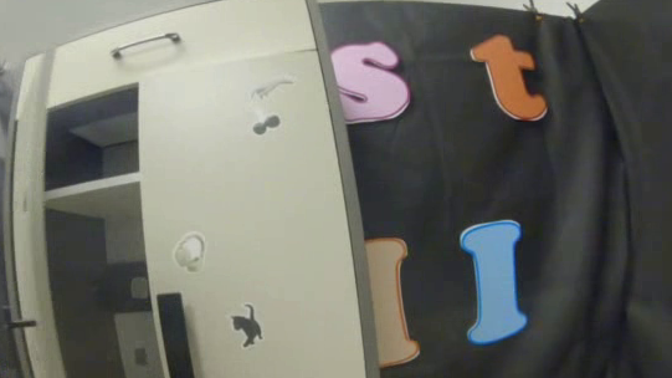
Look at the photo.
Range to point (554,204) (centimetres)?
89.7 cm
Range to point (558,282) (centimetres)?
84.1 cm
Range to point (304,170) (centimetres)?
48.4 cm
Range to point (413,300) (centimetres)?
82.3 cm
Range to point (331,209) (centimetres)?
47.2 cm
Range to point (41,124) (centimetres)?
49.4 cm
